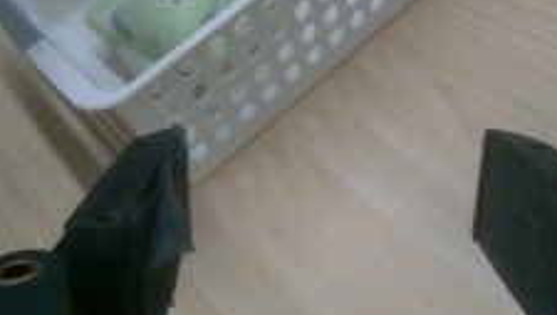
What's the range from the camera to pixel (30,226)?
The camera is 28.8 cm from pixel (30,226).
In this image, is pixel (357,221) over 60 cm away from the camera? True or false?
False.
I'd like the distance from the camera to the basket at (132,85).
20.2 cm.
